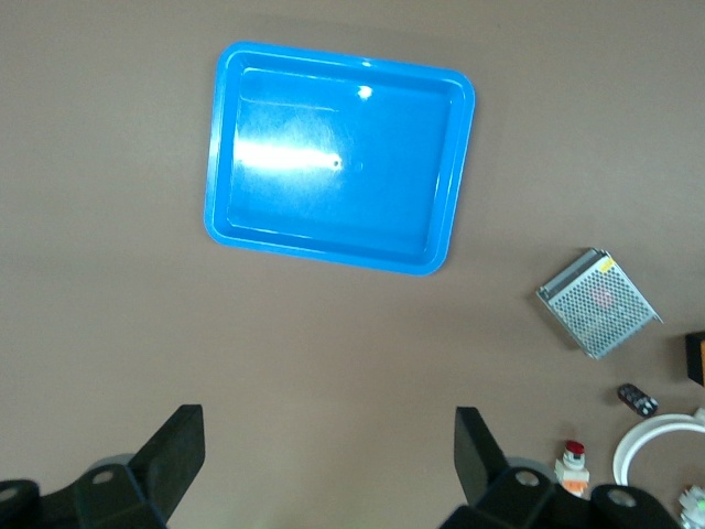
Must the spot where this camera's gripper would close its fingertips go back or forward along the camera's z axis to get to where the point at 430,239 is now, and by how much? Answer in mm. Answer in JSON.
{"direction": "forward", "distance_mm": 428}

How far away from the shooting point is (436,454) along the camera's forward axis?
658mm

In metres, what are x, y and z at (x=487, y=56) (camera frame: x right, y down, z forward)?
(0.171, -0.277, 0.553)

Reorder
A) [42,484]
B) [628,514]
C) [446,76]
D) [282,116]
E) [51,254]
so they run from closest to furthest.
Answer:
[628,514] < [446,76] < [282,116] < [51,254] < [42,484]

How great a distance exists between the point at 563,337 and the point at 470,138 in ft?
1.032

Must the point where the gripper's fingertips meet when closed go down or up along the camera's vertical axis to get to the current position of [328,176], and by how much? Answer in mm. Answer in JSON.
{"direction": "up", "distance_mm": 190}

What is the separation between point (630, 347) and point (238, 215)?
1.955ft

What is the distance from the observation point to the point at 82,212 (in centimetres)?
61.4

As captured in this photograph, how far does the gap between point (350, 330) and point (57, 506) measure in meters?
0.532

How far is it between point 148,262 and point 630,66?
71.0 centimetres

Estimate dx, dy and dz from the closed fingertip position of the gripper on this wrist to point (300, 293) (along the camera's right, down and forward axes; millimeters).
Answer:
(-71, -27, 457)

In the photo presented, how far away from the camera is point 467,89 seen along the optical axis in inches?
21.02

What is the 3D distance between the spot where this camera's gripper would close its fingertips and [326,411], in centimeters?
51.4

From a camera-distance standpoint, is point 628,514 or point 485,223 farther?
point 485,223

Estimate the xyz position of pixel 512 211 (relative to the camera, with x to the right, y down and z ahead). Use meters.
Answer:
(0.216, -0.080, 0.587)

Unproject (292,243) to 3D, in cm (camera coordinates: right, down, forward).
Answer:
(-8.8, -3.6, 59.2)

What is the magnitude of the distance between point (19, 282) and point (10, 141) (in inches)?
8.08

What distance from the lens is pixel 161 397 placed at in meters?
0.661

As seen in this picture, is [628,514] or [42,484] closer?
[628,514]

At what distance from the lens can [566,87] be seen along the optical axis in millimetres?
555

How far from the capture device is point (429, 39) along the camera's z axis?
553mm

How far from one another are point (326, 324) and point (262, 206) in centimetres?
19.3

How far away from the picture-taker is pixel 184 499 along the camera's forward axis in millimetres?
692

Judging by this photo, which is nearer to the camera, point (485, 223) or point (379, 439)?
point (485, 223)

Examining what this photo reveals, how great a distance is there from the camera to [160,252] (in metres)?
0.620

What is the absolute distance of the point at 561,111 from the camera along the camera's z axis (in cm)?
56.1

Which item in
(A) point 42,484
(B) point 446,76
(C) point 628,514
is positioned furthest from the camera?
(A) point 42,484
